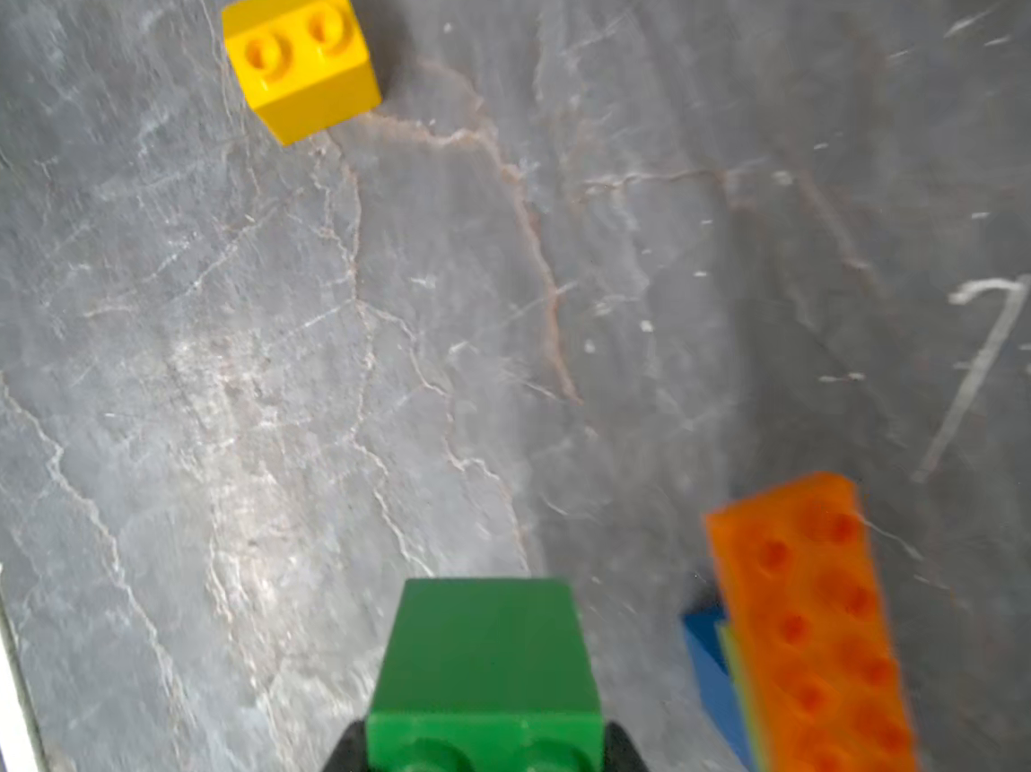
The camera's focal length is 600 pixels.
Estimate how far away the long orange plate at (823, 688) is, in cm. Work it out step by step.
Physical size ≈ 3.4 cm
Edge pixels: (753, 738), (905, 704)
Size in the image = sqrt((905 - 753)^2 + (738 - 704)^2) = 156 px
Distance from the camera = focal length * physical size / size in the image = 600 * 3.4 / 156 = 13.1 cm
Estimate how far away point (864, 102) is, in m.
0.18
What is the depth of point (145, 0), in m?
0.17
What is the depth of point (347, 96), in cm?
15.8
